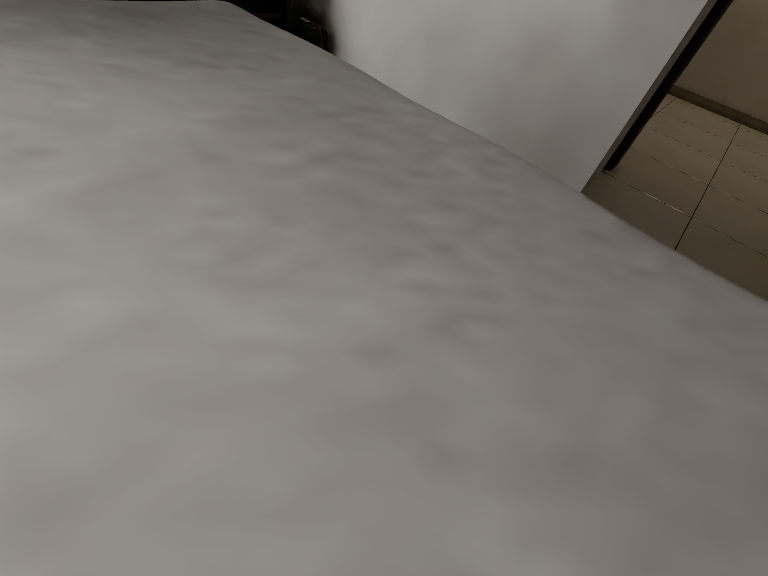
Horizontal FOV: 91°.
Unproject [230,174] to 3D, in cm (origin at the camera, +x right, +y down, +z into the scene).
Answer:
(-10.6, -7.8, 26.2)

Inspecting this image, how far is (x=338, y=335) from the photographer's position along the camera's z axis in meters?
0.187

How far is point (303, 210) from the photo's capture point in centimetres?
25.2

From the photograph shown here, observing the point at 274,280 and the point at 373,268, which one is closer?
the point at 274,280

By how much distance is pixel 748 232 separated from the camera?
62.89 inches

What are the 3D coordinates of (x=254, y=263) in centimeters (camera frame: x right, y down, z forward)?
(-7.2, -1.4, 21.1)

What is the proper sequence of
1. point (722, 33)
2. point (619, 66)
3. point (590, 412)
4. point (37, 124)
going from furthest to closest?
1. point (722, 33)
2. point (619, 66)
3. point (37, 124)
4. point (590, 412)

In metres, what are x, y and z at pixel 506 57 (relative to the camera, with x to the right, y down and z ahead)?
(0.301, -0.566, 0.932)

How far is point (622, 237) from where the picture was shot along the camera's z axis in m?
0.311

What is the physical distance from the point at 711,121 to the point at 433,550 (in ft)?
11.908

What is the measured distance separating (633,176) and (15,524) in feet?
7.084

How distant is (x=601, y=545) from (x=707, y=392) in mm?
122

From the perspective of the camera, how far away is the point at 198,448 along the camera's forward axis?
0.463 ft

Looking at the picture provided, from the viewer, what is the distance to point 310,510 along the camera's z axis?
13.5cm

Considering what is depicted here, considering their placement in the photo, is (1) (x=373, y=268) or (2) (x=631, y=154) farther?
(2) (x=631, y=154)

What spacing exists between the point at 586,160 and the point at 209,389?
1009 millimetres

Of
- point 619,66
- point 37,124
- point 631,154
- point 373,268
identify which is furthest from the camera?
point 631,154

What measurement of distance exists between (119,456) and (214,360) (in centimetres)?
4.6

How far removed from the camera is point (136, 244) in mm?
205

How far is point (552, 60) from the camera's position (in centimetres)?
87.0

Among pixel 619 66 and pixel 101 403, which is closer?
pixel 101 403

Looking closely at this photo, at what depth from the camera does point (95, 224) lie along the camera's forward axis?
0.688ft

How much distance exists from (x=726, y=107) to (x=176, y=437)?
12.938 feet
